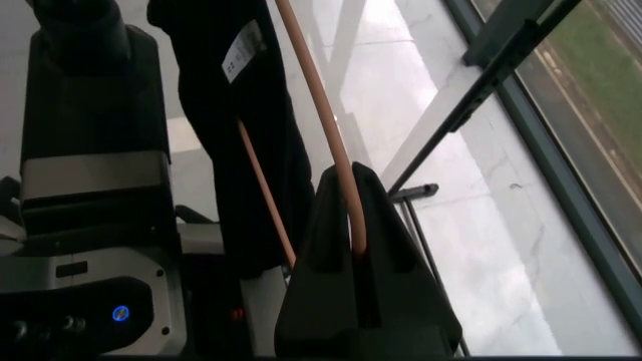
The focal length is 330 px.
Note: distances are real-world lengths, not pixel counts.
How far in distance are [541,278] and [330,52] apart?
4.298 feet

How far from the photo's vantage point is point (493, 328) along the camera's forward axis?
1.127 meters

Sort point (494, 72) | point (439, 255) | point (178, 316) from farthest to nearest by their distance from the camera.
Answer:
point (439, 255)
point (494, 72)
point (178, 316)

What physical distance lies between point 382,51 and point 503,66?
1.077 metres

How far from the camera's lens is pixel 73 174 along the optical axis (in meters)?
0.363

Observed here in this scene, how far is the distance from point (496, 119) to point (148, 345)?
1673mm

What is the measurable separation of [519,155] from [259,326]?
137.2cm

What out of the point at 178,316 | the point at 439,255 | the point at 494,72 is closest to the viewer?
the point at 178,316

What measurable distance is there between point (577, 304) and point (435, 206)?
642 mm

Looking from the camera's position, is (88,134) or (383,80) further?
(383,80)

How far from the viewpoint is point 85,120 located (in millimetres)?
391

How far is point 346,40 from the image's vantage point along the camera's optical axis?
160.1cm

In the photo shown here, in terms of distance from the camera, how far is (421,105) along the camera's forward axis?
1.515 m

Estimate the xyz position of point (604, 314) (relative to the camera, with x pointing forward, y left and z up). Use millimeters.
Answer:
(1219, -1088, -511)

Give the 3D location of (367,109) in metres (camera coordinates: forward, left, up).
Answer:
(1.446, -0.217, 0.314)

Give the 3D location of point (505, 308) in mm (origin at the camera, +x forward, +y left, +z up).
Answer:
(1167, -676, -465)

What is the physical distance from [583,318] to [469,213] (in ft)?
1.816

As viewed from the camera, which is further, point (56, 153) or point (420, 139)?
point (420, 139)

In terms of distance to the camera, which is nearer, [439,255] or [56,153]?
[56,153]

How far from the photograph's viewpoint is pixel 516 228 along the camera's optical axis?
131.7 cm

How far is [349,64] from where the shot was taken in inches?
60.67

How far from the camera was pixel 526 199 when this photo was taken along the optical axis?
1382 millimetres

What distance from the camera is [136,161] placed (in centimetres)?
39.1
